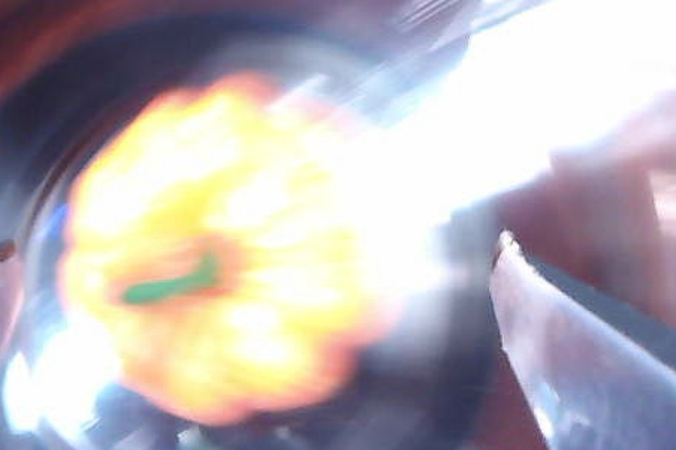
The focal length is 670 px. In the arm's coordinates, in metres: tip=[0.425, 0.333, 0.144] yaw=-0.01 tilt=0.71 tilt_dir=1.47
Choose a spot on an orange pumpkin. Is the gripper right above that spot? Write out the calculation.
Orange pumpkin: pixel (219, 283)
Where the gripper would land: (252, 269)
Offset right in the image ~ -0.007 m
Offset up in the image ~ -0.003 m
Image right, in the arm's axes = (cos(yaw), sin(yaw)) = (cos(-0.01), sin(-0.01)) = (1.000, -0.010)
Image up, in the arm's axes = (-sin(yaw), cos(yaw)) = (0.010, 1.000)
Move = offset right * image right + offset up * image up = -0.007 * (1.000, -0.010) + (-0.003) * (0.010, 1.000) = (-0.007, -0.003) m
Target = tip + move = (0.425, 0.333) + (-0.007, -0.003) = (0.418, 0.330) m
Length of the move = sqrt((-0.007)**2 + (-0.003)**2) = 0.008 m
Lined up (within 0.02 m)? 0.008 < 0.02, so yes
